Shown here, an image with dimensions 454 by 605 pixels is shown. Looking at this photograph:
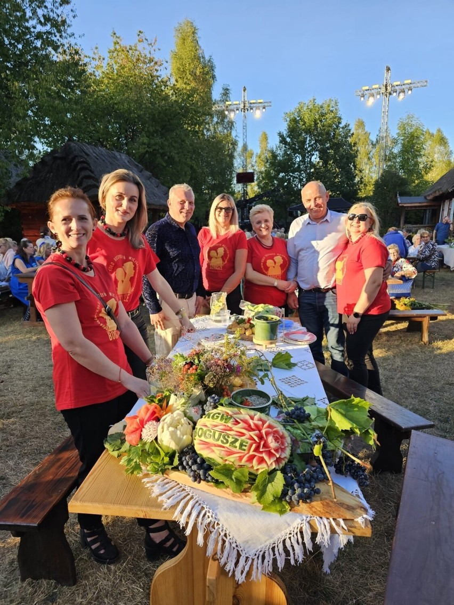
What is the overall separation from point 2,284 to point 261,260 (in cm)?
695

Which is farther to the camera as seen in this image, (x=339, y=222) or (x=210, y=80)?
(x=210, y=80)

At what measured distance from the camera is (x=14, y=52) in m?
11.7

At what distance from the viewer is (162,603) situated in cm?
155

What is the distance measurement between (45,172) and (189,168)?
10.3m

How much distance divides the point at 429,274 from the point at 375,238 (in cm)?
1034

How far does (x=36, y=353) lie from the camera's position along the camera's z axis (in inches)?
229

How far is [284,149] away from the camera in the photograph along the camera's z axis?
3116cm

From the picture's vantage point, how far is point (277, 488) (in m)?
1.08

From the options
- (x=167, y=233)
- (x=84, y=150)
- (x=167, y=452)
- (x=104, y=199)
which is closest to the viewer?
(x=167, y=452)

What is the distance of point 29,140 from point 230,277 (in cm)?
1101

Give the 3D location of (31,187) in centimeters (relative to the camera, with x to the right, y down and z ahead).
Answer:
(-659, -387, 1235)

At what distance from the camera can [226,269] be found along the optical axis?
3.89 m

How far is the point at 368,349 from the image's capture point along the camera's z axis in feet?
11.2

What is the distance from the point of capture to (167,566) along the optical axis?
1493 millimetres

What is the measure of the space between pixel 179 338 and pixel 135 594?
1.75 meters

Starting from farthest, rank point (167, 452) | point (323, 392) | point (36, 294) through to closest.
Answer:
point (323, 392) > point (36, 294) > point (167, 452)

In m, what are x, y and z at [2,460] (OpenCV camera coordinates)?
(-1.94, 1.37, 3.17)

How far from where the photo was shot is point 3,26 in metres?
11.1

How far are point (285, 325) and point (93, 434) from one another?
1924 millimetres

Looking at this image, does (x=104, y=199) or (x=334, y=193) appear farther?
(x=334, y=193)

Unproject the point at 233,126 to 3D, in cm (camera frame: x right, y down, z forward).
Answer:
(54, -1542, 3206)

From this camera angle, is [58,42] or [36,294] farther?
[58,42]
